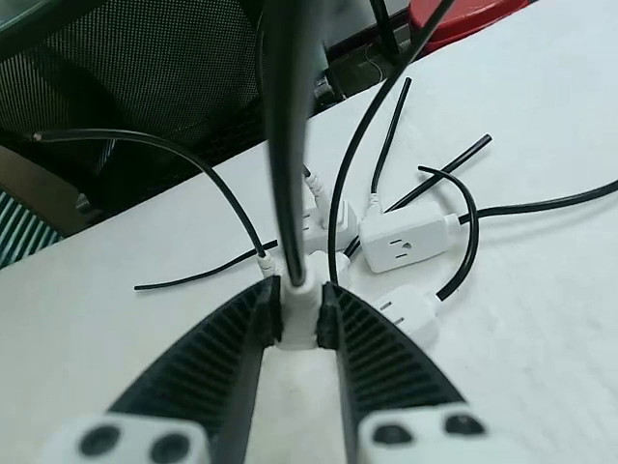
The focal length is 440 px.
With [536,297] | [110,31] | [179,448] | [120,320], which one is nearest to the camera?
[179,448]

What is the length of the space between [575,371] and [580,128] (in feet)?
0.52

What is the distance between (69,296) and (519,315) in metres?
0.38

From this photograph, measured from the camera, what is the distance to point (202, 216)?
39.6 cm

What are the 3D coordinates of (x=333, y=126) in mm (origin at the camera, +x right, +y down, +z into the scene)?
(27, -90, 395)

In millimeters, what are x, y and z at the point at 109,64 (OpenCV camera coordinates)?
(-225, -187, 511)

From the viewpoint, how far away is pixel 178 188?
44.7 cm

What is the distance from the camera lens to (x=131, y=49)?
1.664ft

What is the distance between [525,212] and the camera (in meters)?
0.25

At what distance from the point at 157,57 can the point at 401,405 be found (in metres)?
0.54

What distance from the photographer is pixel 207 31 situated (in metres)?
0.53

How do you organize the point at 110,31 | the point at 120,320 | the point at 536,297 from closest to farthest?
the point at 536,297
the point at 120,320
the point at 110,31

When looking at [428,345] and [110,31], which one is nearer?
[428,345]

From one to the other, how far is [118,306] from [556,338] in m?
0.31

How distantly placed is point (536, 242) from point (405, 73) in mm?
217

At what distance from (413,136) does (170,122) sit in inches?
14.71

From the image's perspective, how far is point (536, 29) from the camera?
1.171 feet

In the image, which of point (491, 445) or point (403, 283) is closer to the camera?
point (491, 445)

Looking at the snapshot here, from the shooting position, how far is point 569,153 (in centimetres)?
26.6

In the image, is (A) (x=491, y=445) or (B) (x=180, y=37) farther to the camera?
(B) (x=180, y=37)

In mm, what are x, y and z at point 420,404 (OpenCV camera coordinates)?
(22, 34, 83)

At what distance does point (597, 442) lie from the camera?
0.17 meters

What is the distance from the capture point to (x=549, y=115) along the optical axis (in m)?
0.29
